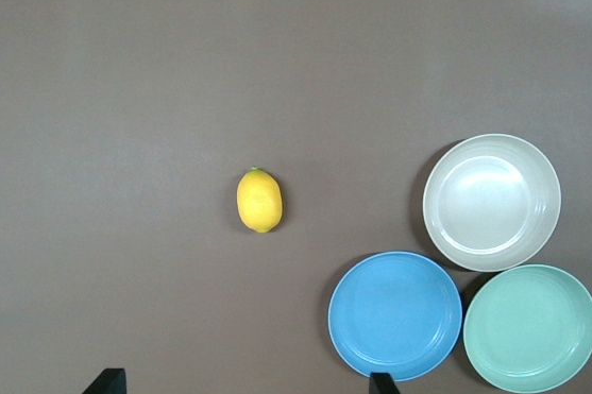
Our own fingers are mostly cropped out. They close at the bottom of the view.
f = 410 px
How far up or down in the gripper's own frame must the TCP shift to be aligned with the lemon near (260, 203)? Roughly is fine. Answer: The gripper should go 3 in up.
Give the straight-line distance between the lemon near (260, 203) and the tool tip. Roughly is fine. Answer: The lemon near (260, 203) is 16 in away.
